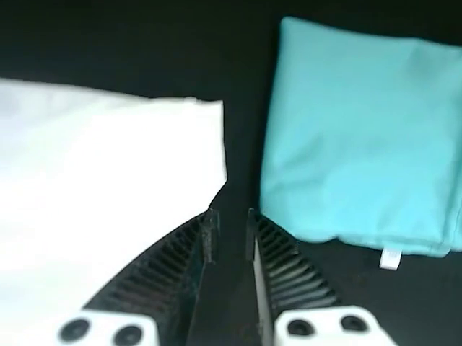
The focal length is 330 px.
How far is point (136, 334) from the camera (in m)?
0.074
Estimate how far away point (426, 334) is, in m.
0.266
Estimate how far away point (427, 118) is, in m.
0.247
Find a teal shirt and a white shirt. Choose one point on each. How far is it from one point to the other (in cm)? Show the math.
Teal shirt: pixel (361, 138), depth: about 24.1 cm
White shirt: pixel (109, 166), depth: about 24.0 cm
Gap across the image: about 18.5 cm
Depth gap = 24.1 - 24.0 = 0.1 cm
Distance = sqrt(gap across the image^2 + depth gap^2) = sqrt(18.5^2 + 0.1^2) = 18.5 cm
